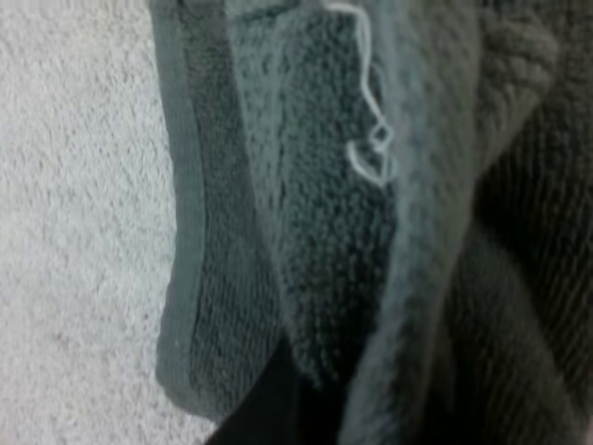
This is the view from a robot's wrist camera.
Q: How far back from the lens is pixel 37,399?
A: approximately 28.7 cm
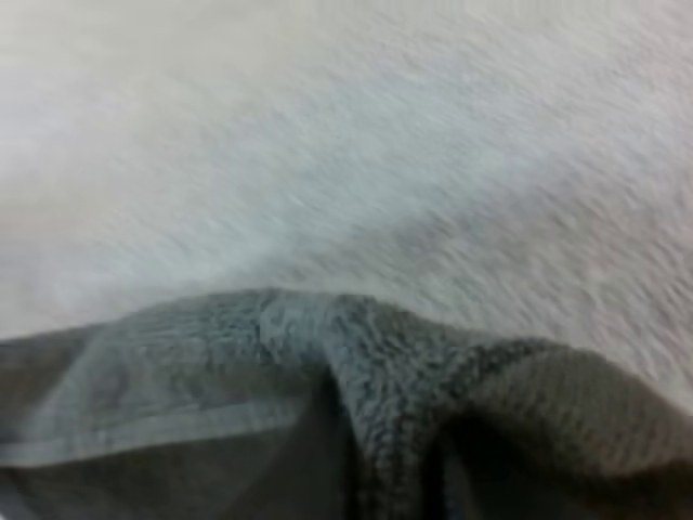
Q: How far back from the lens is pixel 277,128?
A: approximately 25.0 cm
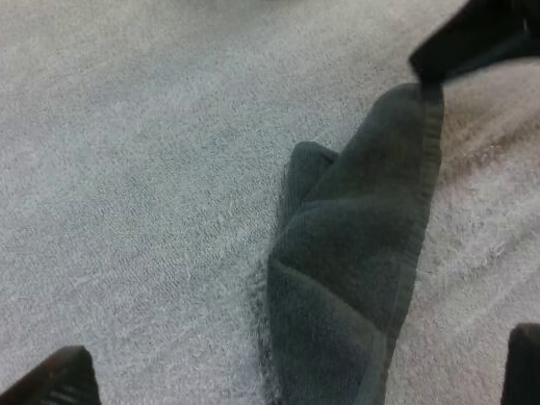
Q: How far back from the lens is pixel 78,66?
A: approximately 50.3 cm
